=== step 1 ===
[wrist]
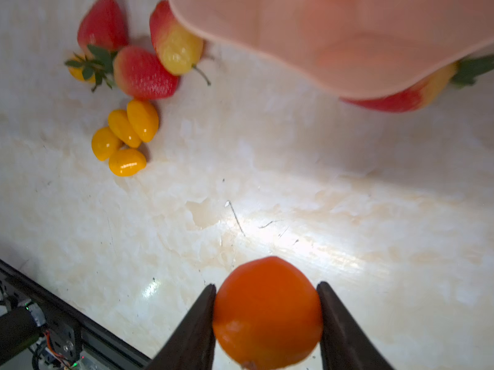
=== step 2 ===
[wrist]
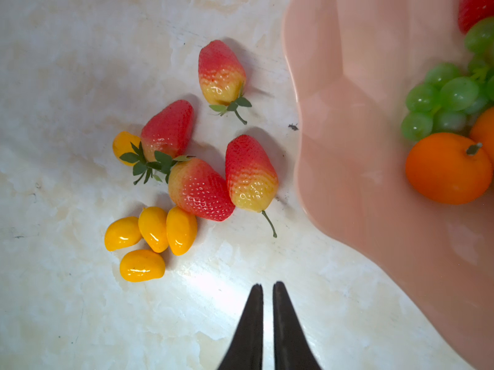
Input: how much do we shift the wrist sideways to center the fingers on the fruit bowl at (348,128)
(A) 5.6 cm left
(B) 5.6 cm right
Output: B
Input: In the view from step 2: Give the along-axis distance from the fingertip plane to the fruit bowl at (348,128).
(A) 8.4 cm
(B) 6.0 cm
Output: A
